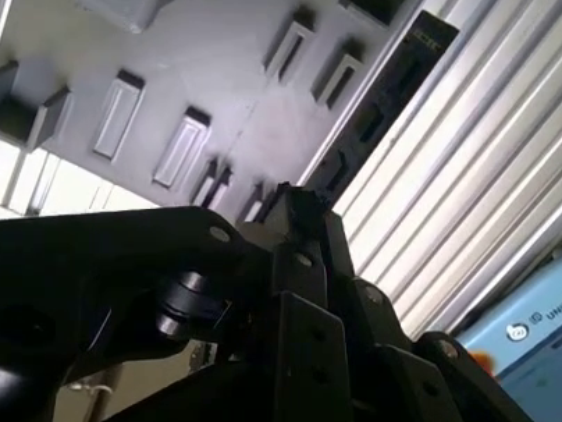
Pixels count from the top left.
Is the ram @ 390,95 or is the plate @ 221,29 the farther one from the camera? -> The plate is farther.
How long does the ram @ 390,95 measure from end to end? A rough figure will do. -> 2 inches or so.
